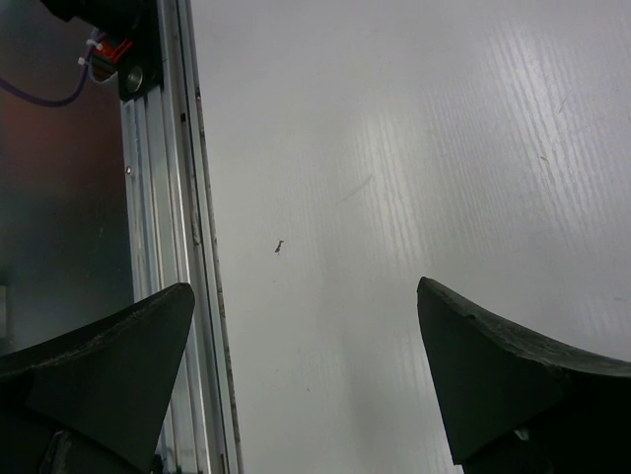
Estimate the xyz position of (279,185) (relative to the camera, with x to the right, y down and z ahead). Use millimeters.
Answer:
(-32, -46, 331)

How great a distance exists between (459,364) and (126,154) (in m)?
0.455

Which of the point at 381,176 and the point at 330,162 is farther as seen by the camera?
the point at 330,162

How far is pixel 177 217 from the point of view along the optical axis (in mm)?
396

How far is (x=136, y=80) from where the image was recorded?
17.44 inches

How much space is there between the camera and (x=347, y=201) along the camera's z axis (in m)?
0.295

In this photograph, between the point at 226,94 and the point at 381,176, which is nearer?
the point at 381,176

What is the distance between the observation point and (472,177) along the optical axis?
247mm

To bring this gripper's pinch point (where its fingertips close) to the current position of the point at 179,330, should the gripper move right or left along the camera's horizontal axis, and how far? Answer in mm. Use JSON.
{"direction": "left", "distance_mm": 43}

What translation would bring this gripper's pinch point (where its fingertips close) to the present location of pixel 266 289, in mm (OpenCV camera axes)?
(-38, 23, 180)

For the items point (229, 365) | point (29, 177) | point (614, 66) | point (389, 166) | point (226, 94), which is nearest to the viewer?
point (614, 66)

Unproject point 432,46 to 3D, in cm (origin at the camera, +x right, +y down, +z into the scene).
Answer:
(8.0, -13.4, 26.9)

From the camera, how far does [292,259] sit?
12.50 inches

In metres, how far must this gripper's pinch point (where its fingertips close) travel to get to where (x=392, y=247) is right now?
0.136

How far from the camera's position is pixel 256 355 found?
32.9cm

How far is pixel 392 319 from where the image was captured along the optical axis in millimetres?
268

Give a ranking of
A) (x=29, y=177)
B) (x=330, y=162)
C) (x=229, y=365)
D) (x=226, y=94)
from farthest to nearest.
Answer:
(x=29, y=177), (x=226, y=94), (x=229, y=365), (x=330, y=162)

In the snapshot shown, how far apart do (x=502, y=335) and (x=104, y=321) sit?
100 millimetres

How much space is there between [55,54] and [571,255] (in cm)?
70.3

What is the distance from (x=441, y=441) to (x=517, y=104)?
0.706ft

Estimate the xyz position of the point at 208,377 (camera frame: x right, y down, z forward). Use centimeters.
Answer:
(-10.1, 12.8, 36.1)

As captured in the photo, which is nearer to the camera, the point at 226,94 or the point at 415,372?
the point at 415,372

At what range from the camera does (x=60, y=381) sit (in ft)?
0.240

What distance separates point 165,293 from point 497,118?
220 millimetres

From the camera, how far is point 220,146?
37.3cm

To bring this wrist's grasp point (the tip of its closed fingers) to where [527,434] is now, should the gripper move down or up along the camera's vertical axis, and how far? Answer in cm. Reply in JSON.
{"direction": "down", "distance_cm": 1.7}

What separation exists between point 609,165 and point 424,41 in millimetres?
144
